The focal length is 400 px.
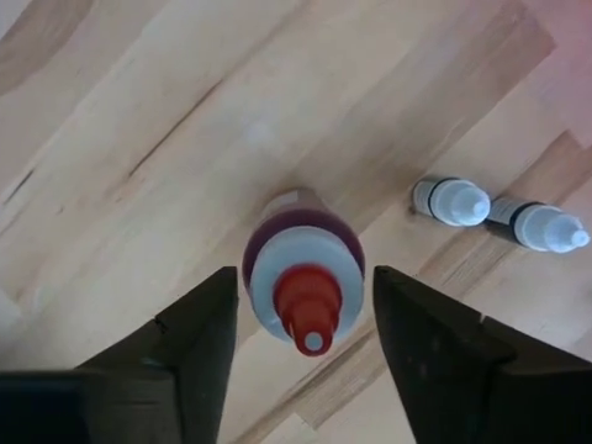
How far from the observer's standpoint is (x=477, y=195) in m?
0.147

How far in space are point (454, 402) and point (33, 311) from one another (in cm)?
19.9

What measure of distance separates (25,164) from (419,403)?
0.191 meters

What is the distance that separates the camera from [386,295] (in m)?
0.096

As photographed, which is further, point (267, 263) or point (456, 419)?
point (267, 263)

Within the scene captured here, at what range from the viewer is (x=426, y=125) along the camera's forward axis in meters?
0.182

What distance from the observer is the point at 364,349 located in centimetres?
19.8

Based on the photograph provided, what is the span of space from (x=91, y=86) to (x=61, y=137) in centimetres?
2.7

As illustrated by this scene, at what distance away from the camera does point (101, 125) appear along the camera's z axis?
17.8cm

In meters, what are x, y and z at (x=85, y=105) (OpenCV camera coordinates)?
(-0.096, -0.053, 0.177)

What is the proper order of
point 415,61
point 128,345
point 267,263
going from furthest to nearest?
point 415,61
point 267,263
point 128,345

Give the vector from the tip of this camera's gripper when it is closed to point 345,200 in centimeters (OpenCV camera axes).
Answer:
(1.8, -2.8, 7.7)

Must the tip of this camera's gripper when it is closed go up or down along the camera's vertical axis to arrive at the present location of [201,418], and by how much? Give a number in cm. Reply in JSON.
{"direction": "down", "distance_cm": 1.7}

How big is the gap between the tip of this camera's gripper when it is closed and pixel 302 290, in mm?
25

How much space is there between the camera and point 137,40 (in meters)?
0.173

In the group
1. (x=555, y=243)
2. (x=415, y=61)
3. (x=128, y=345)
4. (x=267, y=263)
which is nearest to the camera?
(x=128, y=345)

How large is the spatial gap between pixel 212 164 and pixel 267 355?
0.096 m

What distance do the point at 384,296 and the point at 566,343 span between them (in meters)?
0.155

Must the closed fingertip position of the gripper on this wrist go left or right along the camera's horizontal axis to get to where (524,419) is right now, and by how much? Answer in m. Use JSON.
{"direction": "right", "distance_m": 0.025}

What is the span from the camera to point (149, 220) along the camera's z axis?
186mm

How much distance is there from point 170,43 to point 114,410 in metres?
0.170

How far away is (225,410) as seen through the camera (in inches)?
7.92

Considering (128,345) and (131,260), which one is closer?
(128,345)

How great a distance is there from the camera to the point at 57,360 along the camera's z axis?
0.195 meters

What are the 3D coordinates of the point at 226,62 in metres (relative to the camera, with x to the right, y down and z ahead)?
(-0.031, -0.071, 0.176)

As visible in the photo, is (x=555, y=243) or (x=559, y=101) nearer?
(x=555, y=243)

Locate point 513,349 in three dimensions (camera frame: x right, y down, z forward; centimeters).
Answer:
(3.4, 2.0, 6.4)
